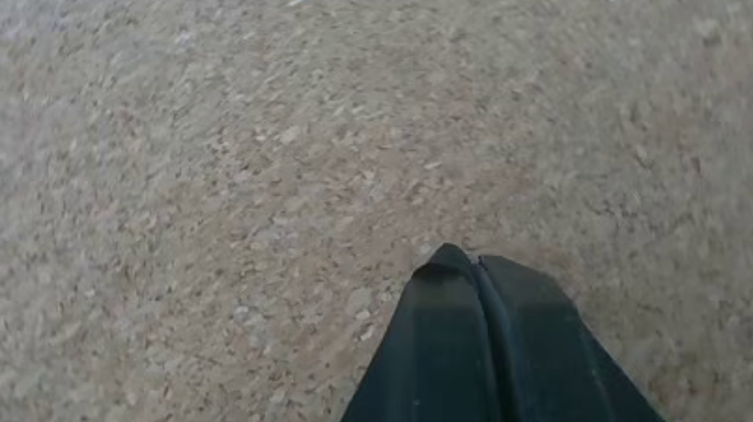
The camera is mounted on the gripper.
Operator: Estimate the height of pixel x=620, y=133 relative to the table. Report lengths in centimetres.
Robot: about 0.0 centimeters
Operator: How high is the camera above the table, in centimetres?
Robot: about 9.5 centimeters
